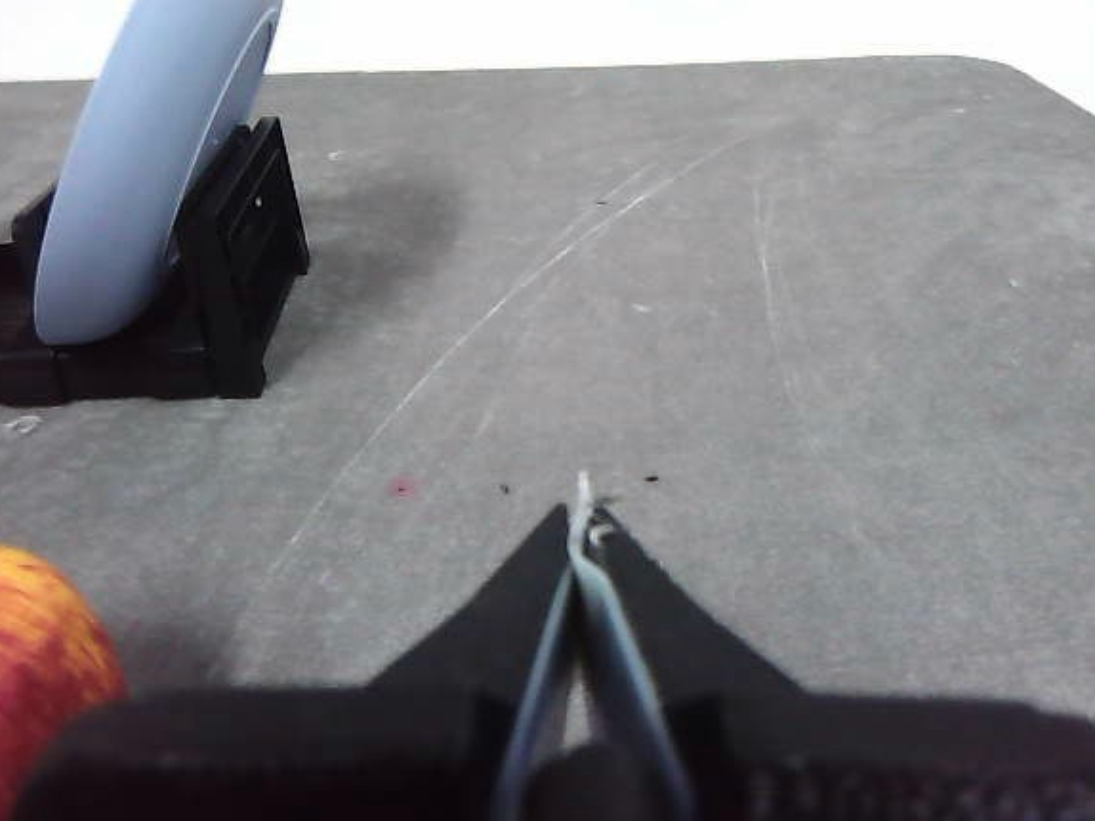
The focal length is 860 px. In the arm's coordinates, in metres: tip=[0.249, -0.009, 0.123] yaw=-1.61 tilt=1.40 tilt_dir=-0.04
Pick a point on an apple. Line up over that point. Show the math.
Apple: pixel (35, 657)
Going straight down, the gripper lands: below the picture
Gap right in the picture ≈ -0.115 m
Gap up in the picture ≈ 0.025 m
Picture right, in the arm's axes = (cos(yaw), sin(yaw)) = (cos(-1.61), sin(-1.61)) = (-0.039, -0.999)
Picture up, in the arm's axes = (-sin(yaw), cos(yaw)) = (0.999, -0.039)
Move = gap right · picture right + gap up · picture up = -0.115 · (-0.039, -0.999) + 0.025 · (0.999, -0.039) = (0.029, 0.114) m
New position = tip + move = (0.249, -0.009) + (0.029, 0.114) = (0.278, 0.105) m
Distance to move = √(0.029² + 0.114²) = 0.118 m
Lined up before the move (within 0.02 m)? 0.118 ≥ 0.02, so no
